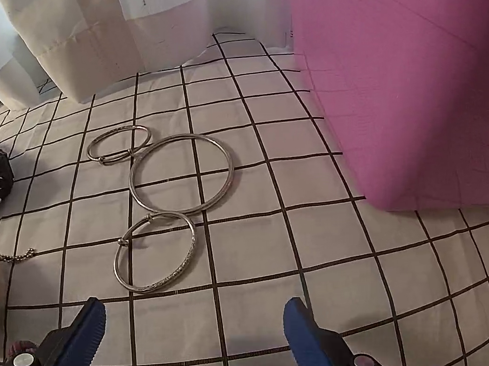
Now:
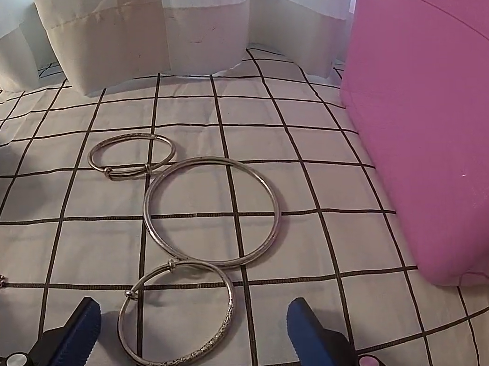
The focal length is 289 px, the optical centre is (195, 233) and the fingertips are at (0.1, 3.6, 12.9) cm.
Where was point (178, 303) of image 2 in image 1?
[157, 244]
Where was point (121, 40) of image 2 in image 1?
[98, 54]
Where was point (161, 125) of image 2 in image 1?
[141, 117]
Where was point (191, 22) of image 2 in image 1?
[152, 27]
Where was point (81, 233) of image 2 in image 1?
[86, 208]
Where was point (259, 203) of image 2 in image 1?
[217, 163]
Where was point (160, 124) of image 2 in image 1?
[139, 116]
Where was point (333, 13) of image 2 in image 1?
out of view
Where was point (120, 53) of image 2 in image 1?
[100, 64]
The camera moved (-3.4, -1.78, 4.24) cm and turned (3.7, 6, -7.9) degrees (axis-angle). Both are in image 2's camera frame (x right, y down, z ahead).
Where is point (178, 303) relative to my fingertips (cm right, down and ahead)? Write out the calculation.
Match in image 1: (157, 244)
Lens distortion: small
Corrected for the turn = (157, 244) rotated by (-3.7, -6, 7.9) degrees = (123, 256)
Parallax in x = 123 - 178 = -55 px
Pixels from centre = 123 - 195 = -72 px
Depth = (focal length · move right - pixels from centre · move ahead) / parallax = (289 · (-3.4) - (-72) · 4.24) / (-55) = (-982.6 - (-305.28)) / (-55) = -677.32 / (-55) = 12.3 cm
Right of the camera = (x - centre x) · depth / focal length = (178 - 195) · 12.3 / 289 = -0.7 cm
Down from the camera = (y - centre y) · depth / focal length = (303 - 233) · 12.3 / 289 = 3.0 cm
Offset = (right, down, depth) - fingertips = (-0.7, 3.0, 12.3) - (0.1, 3.6, 12.9) = (-0.8, -0.6, -0.6) cm
Would the fingertips close on that exact spot? yes
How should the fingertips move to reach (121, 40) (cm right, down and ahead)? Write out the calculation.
Match in image 1: (98, 54)
Lens distortion: large, but it mostly cancels out here
Corrected for the turn = (98, 54) rotated by (-3.7, -6, 7.9) degrees = (92, 59)
Parallax in x = 92 - 121 = -29 px
Pixels from centre = 92 - 195 = -103 px
Depth = (focal length · move right - pixels from centre · move ahead) / parallax = (289 · (-3.4) - (-103) · 4.24) / (-29) = (-982.6 - (-436.72)) / (-29) = -545.88 / (-29) = 18.8 cm
Right of the camera ≈ -5.9 cm
Down from the camera ≈ -15.5 cm
Offset = (right, down, depth) - fingertips = (-5.9, -15.5, 18.8) - (0.1, 3.6, 12.9) = (-6.0, -19.1, 5.9) cm
Would the fingertips close on that exact spot? no
